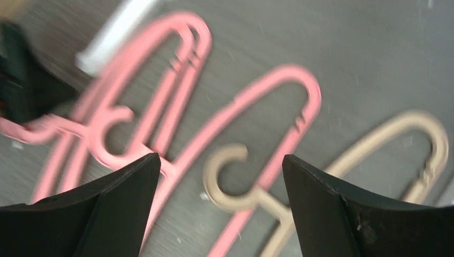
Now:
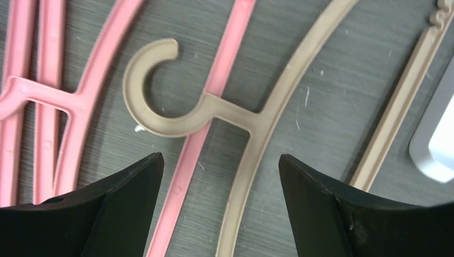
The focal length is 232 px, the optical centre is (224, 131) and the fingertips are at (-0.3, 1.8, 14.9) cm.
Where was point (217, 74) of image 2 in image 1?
[267, 174]
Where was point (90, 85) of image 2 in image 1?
[183, 161]
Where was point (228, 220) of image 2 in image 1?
out of view
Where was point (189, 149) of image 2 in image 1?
[235, 222]
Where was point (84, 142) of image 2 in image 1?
[168, 197]
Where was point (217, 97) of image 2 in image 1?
[264, 190]
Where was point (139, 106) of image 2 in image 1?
[210, 182]
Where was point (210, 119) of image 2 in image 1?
[255, 205]
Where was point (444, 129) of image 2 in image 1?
out of view
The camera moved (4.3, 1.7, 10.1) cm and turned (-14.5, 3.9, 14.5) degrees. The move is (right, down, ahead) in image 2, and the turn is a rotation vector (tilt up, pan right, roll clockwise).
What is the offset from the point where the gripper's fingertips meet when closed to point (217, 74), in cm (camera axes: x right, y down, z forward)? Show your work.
Same point in image 1: (267, 174)
Lens distortion: small
Corrected for the turn = (267, 174) rotated by (14.5, -3.9, -14.5) degrees = (252, 105)
Disparity in x = 252 - 217 = 35 px
Pixels from centre = 252 - 224 = 28 px
Depth = (focal length * move right - pixels from centre * move ahead) / disparity = (232 * 4.3 - 28 * 10.1) / 35 = (997.6 - 282.8) / 35 = 714.8 / 35 = 20.4 cm
Right of the camera = (x - centre x) * depth / focal length = (217 - 224) * 20.4 / 232 = -0.6 cm
Down from the camera = (y - centre y) * depth / focal length = (74 - 131) * 20.4 / 232 = -5.0 cm
From the fingertips = (right, down, depth) - fingertips = (-0.6, -5.0, 20.4) - (-0.3, 1.8, 14.9) = (-0.3, -6.8, 5.5) cm
Between the fingers? no
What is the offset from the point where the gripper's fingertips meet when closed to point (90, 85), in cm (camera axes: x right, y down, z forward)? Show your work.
Same point in image 1: (183, 161)
Lens distortion: small
Corrected for the turn = (183, 161) rotated by (14.5, -3.9, -14.5) degrees = (168, 114)
Disparity in x = 168 - 90 = 78 px
Pixels from centre = 168 - 224 = -56 px
Depth = (focal length * move right - pixels from centre * move ahead) / disparity = (232 * 4.3 - (-56) * 10.1) / 78 = (997.6 - (-565.6)) / 78 = 1563.2 / 78 = 20.0 cm
Right of the camera ~ -11.7 cm
Down from the camera ~ -4.0 cm
From the fingertips = (right, down, depth) - fingertips = (-11.7, -4.0, 20.0) - (-0.3, 1.8, 14.9) = (-11.4, -5.8, 5.1) cm
Between the fingers? no
